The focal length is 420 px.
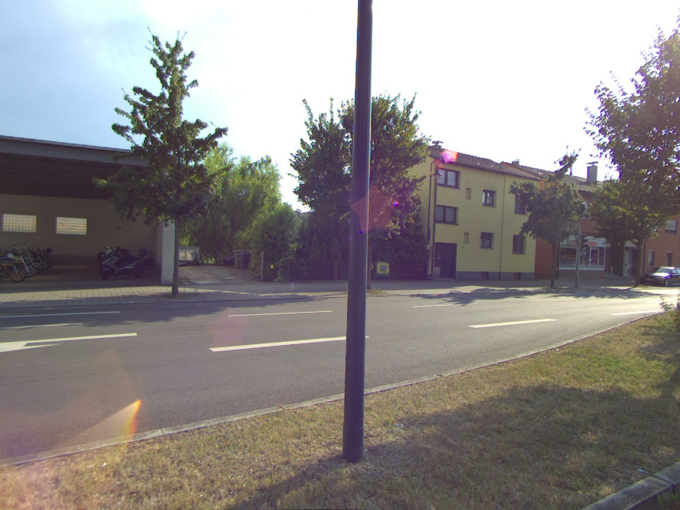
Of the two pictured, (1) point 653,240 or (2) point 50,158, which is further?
(1) point 653,240

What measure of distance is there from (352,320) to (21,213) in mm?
31916

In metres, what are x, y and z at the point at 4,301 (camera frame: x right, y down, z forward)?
(-9.06, 1.22, 10.92)

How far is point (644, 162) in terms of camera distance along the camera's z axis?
6318 mm

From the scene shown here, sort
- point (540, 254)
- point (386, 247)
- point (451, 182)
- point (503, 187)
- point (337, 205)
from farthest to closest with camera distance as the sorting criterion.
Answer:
point (540, 254)
point (503, 187)
point (451, 182)
point (386, 247)
point (337, 205)

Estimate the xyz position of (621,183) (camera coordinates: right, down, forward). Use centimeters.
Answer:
(480, -116, 736)

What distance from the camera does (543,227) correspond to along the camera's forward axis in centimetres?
2430

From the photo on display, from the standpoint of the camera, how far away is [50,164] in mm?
18127

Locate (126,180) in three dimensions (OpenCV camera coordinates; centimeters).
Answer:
(-685, -227, 1311)

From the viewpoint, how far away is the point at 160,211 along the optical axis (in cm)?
1464

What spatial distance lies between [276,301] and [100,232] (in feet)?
85.1

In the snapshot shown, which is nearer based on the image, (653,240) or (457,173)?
(457,173)

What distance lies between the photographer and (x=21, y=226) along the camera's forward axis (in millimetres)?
30056

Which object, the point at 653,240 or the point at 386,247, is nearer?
the point at 386,247

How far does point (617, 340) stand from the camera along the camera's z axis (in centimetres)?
740

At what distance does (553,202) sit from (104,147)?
22.4m

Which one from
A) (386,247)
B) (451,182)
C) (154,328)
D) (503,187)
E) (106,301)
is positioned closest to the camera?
(154,328)

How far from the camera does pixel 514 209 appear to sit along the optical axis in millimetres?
30655

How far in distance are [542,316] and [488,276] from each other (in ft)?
59.3

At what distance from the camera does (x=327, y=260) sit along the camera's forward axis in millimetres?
21957

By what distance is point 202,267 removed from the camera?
22408 millimetres

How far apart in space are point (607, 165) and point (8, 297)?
1515 centimetres

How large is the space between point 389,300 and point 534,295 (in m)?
7.37
